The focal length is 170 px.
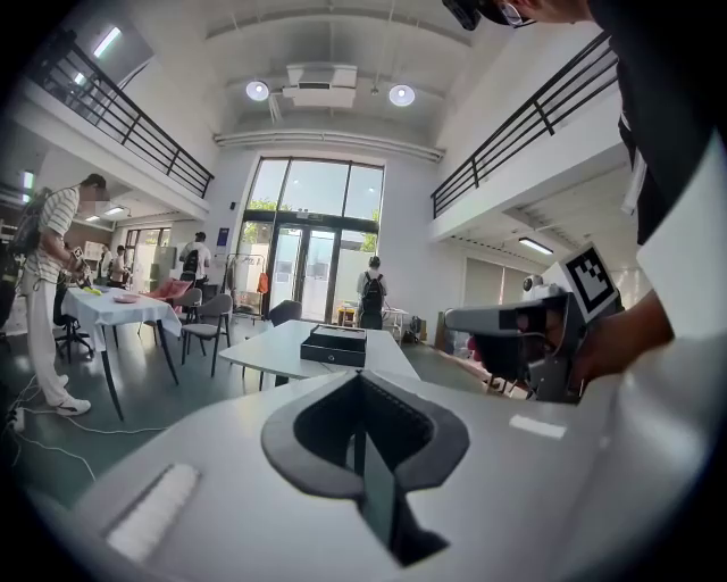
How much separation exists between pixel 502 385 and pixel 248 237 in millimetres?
6104

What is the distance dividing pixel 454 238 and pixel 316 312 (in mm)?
4062

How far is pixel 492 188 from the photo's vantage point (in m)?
1.936

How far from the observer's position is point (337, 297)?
412.4 cm

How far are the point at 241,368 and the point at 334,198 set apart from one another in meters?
4.170

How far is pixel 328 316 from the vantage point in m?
4.094

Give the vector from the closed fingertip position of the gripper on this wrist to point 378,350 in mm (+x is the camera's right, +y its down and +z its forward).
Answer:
(84, 250, 692)

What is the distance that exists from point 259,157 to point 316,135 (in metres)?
1.765

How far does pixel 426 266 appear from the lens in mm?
4135

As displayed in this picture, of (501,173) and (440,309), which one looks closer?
(501,173)

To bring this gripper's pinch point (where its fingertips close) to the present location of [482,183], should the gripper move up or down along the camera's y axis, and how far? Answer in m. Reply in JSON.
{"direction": "up", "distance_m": 1.877}

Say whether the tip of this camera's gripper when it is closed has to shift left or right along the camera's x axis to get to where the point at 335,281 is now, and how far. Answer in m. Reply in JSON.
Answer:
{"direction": "left", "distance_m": 0.592}

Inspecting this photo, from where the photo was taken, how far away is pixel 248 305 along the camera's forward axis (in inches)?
154.08

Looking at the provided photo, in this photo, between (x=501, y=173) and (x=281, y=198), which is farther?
(x=281, y=198)

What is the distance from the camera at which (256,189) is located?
3.904 metres

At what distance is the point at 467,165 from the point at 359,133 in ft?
9.111

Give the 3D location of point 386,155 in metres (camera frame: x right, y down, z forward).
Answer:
(0.741, -3.672, 4.009)

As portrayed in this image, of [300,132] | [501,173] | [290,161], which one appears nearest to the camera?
[501,173]

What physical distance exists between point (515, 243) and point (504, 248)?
1.722 ft

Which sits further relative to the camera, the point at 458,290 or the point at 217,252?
the point at 458,290

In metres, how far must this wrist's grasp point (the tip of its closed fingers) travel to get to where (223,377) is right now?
2.082

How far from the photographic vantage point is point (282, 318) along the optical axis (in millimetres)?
1800

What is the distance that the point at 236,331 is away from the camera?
9.439ft

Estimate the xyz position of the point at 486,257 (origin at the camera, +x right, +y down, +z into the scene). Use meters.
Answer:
(3.730, -0.909, 4.346)

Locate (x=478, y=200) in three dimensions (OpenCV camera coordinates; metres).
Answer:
(1.907, -1.409, 2.259)

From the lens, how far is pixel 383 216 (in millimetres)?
4004

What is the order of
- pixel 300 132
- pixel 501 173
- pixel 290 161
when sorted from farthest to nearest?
pixel 290 161
pixel 300 132
pixel 501 173
